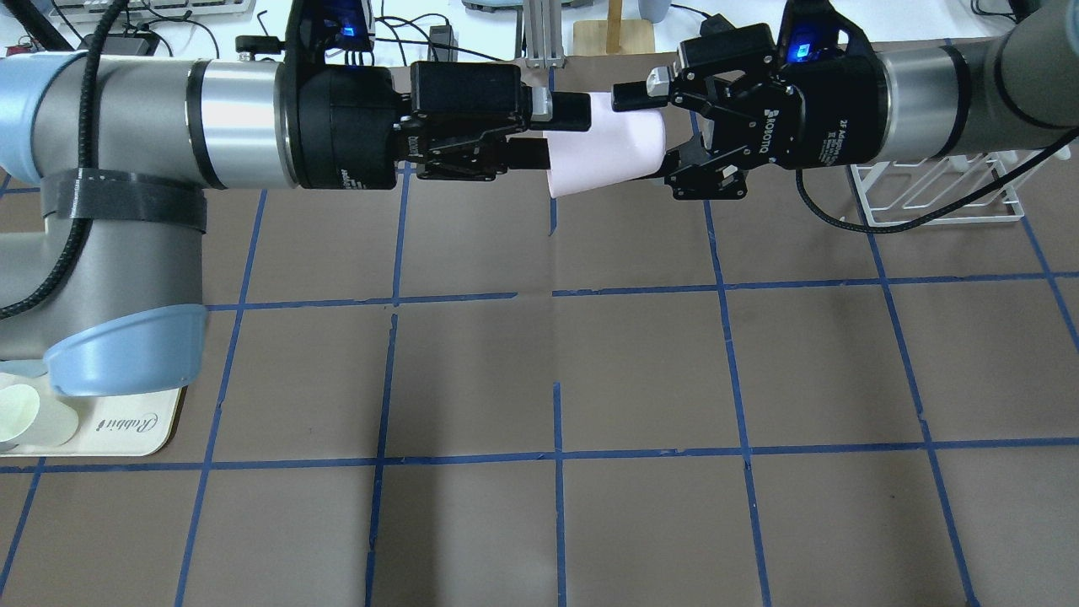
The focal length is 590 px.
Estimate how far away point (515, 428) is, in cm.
80.2
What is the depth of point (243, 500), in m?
0.781
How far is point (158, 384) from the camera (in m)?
0.326
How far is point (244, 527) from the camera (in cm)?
77.0
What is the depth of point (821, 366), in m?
0.815
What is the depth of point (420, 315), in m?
0.881
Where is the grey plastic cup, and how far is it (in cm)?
(57, 422), 79.7 cm
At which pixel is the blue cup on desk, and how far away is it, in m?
(652, 11), 1.181 m
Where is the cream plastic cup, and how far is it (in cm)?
(19, 404), 80.4 cm
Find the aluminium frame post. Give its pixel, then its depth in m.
(543, 18), 0.974 m
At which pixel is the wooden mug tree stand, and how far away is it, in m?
(612, 34), 1.141 m
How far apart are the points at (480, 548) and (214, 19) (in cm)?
126.0
